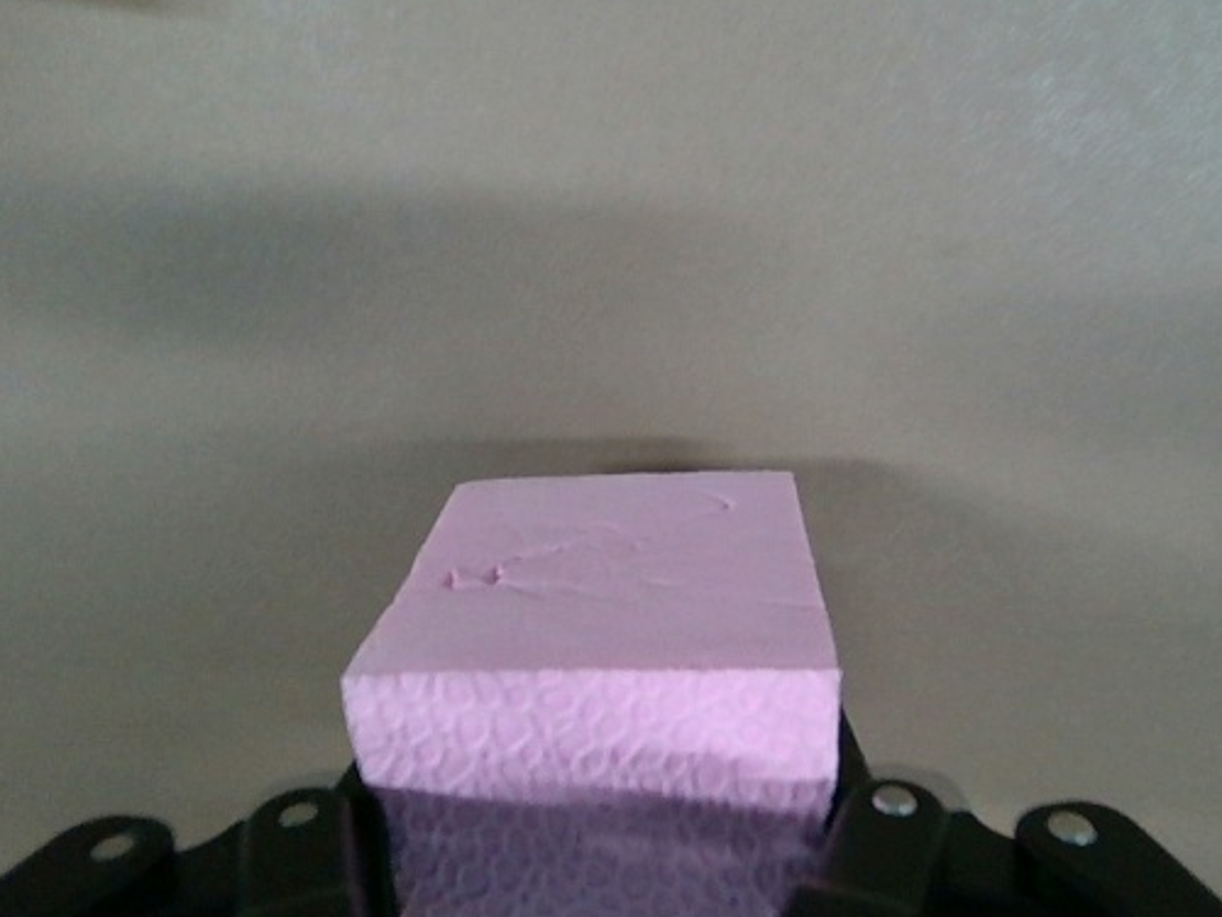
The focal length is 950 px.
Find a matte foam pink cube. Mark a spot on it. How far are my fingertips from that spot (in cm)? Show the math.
Where the fingertips would meet: pixel (622, 705), depth ≈ 16.4 cm
Matte foam pink cube: pixel (595, 637), depth ≈ 11.7 cm
Forward = object depth - fingertip depth = 11.7 - 16.4 = -4.7 cm
Right of the fingertips ≈ 0.0 cm
Down from the fingertips ≈ -2.6 cm
Distance = √(forward² + right² + down²) = √((-4.7)² + 0.0² + (-2.6)²) = 5.4 cm
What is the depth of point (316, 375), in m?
0.212
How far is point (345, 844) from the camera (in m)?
0.106
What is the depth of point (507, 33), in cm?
19.3
